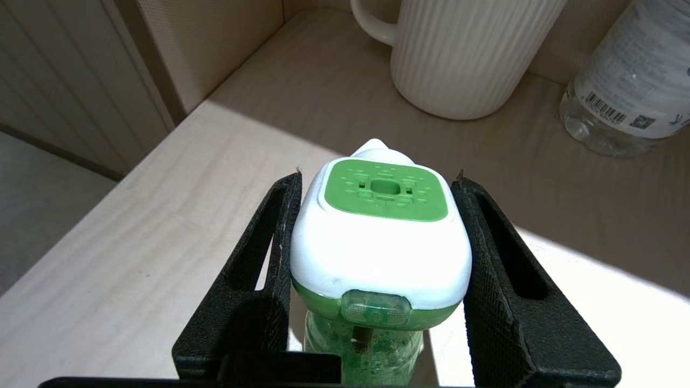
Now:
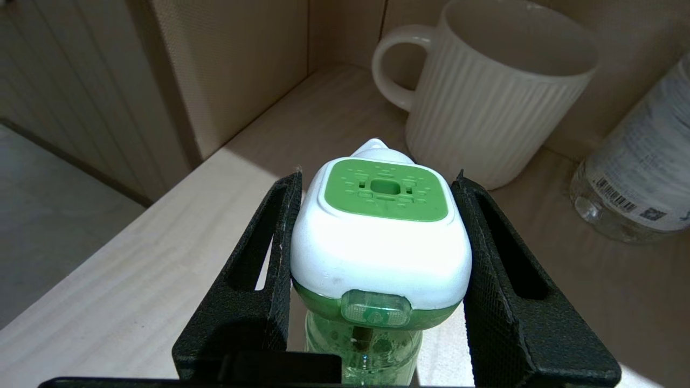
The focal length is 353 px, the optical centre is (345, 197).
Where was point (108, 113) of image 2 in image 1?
[84, 96]
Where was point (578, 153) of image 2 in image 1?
[566, 76]
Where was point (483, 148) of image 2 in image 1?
[470, 72]
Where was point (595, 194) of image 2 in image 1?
[585, 111]
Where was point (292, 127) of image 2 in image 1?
[275, 74]
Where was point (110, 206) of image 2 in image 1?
[102, 194]
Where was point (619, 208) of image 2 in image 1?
[608, 121]
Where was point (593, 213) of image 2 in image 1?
[583, 132]
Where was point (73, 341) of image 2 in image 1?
[81, 295]
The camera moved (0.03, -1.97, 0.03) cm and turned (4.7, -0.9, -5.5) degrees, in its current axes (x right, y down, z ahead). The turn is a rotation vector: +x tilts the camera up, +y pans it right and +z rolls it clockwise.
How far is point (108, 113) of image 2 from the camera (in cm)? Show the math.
Same point in image 1: (84, 96)
Lens distortion: small
Corrected for the turn = (84, 96) rotated by (-4.7, 0.9, 5.5) degrees = (107, 104)
Shift in y = 104 − 113 = -9 px, too small to triangulate
Depth by eye ≈ 77.3 cm
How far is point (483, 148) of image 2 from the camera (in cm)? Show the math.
Same point in image 1: (470, 72)
Lens distortion: small
Corrected for the turn = (470, 72) rotated by (-4.7, 0.9, 5.5) degrees = (483, 116)
Shift in y = 116 − 148 = -32 px
Pixels from centre = 116 − 197 = -81 px
Depth = (focal length × move down − pixels from centre × move ahead) ÷ shift = (353 × (-1.97) − (-81) × 0.03) ÷ (-32) = (-695.41 − (-2.43)) ÷ (-32) = -692.98 ÷ (-32) = 21.7 cm
